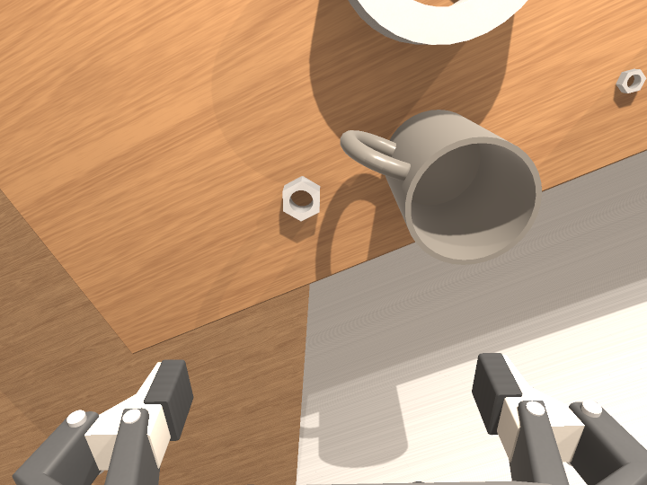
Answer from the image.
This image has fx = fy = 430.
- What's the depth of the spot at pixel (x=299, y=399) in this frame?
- 149.9 cm
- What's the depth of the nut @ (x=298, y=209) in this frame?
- 31.0 cm
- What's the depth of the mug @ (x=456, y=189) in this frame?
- 30.8 cm
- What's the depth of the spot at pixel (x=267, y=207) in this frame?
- 31.9 cm
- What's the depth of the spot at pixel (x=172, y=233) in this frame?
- 32.8 cm
